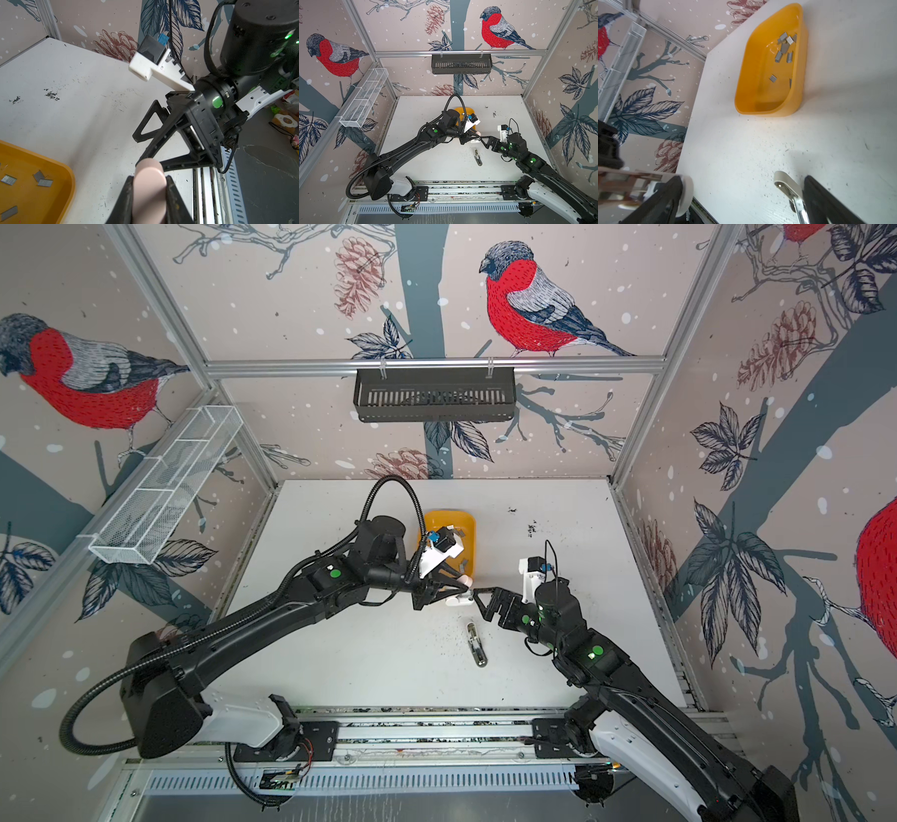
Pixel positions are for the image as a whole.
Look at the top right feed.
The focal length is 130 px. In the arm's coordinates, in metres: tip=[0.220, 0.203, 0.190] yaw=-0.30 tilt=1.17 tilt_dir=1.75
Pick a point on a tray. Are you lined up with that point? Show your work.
Tray: pixel (750, 77)
Spot straight below the gripper: (822, 181)
Gap right in the image ≈ -0.110 m
Gap up in the image ≈ 0.251 m
Image right, in the arm's axes = (cos(yaw), sin(yaw)) = (cos(-0.30), sin(-0.30)) = (0.955, -0.296)
Image up, in the arm's axes = (-sin(yaw), cos(yaw)) = (0.296, 0.955)
Move = gap right · image right + gap up · image up = -0.110 · (0.955, -0.296) + 0.251 · (0.296, 0.955) = (-0.031, 0.272) m
Goal = tip + move = (0.220, 0.203) + (-0.031, 0.272) = (0.189, 0.475) m
Length of the move = √((-0.031)² + 0.272²) = 0.274 m
Lined up (within 0.02 m)? 0.274 ≥ 0.02, so no
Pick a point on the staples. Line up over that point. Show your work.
Staples: pixel (784, 47)
Spot straight below the gripper: (822, 181)
Gap right in the image ≈ -0.007 m
Gap up in the image ≈ 0.296 m
Image right, in the arm's axes = (cos(yaw), sin(yaw)) = (cos(-0.30), sin(-0.30)) = (0.955, -0.296)
Image up, in the arm's axes = (-sin(yaw), cos(yaw)) = (0.296, 0.955)
Move = gap right · image right + gap up · image up = -0.007 · (0.955, -0.296) + 0.296 · (0.296, 0.955) = (0.081, 0.285) m
Goal = tip + move = (0.220, 0.203) + (0.081, 0.285) = (0.301, 0.488) m
Length of the move = √(0.081² + 0.285²) = 0.296 m
Lined up before moving (within 0.02 m)? 0.296 ≥ 0.02, so no
